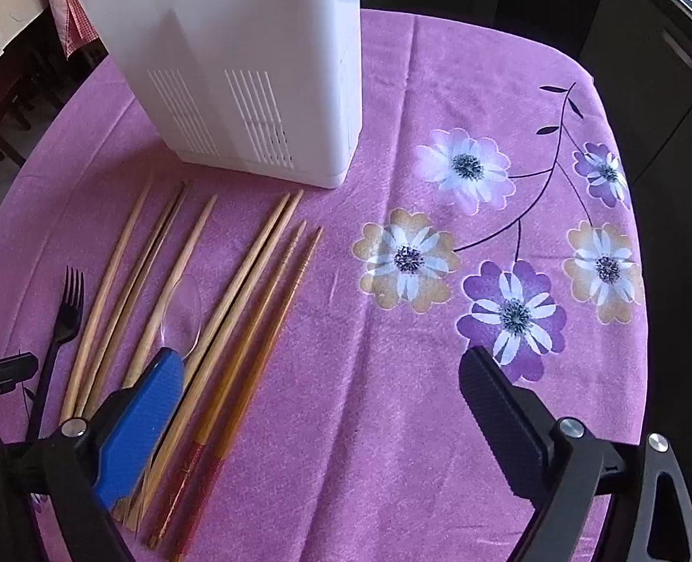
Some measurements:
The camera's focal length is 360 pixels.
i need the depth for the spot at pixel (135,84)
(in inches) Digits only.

6.5

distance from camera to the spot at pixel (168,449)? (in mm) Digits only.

168

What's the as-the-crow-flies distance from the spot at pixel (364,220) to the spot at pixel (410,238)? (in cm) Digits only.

3.1

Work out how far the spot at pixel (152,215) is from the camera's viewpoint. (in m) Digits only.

0.228

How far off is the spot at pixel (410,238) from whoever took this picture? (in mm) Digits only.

214

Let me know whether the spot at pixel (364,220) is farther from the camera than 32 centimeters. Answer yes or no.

no

